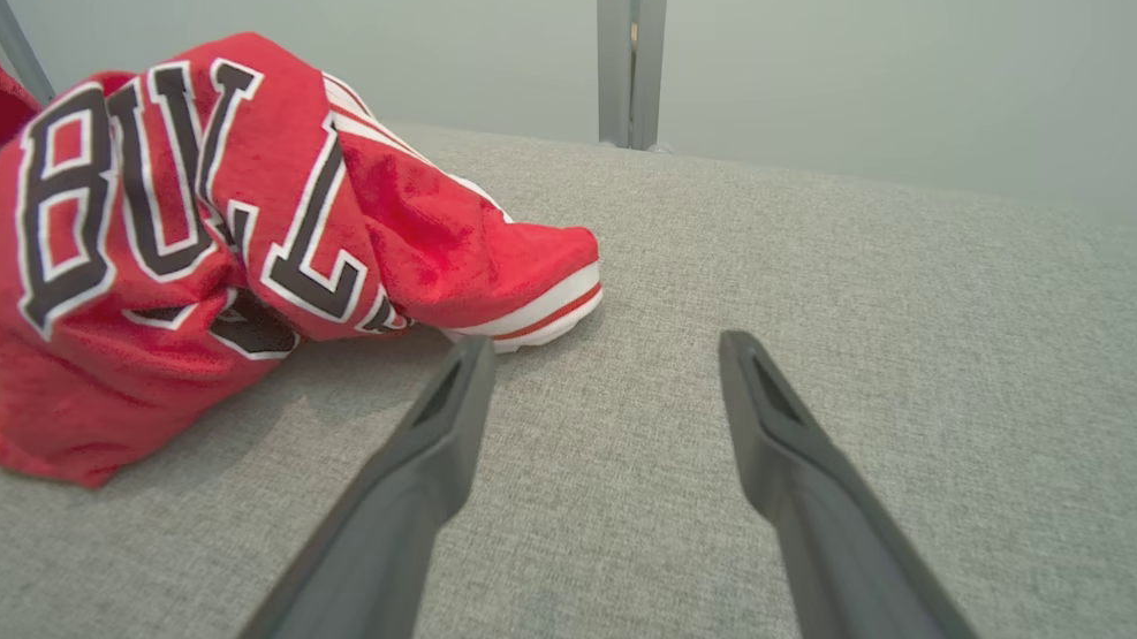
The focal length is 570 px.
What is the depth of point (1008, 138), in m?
0.579
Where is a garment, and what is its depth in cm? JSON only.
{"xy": [225, 225], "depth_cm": 17.0}
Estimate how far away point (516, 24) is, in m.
0.661
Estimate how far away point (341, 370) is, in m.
0.211
